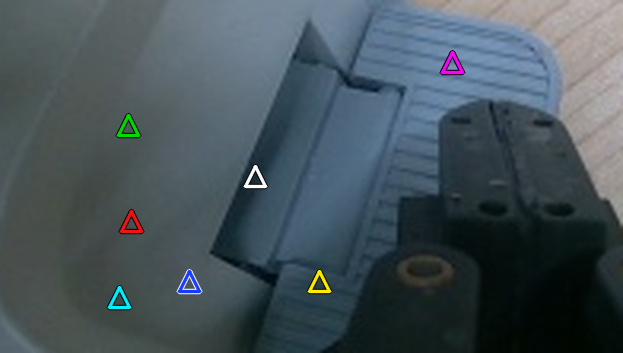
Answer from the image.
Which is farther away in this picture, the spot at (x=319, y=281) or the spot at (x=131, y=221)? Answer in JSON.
{"result": "spot at (x=319, y=281)"}

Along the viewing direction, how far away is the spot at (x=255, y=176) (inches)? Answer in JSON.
{"result_in": 4.9}

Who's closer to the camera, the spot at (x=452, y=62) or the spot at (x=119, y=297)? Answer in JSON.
{"result": "spot at (x=119, y=297)"}

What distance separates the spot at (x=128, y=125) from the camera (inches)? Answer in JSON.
{"result_in": 3.3}

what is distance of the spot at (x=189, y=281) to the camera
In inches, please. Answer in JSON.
{"result_in": 4.1}

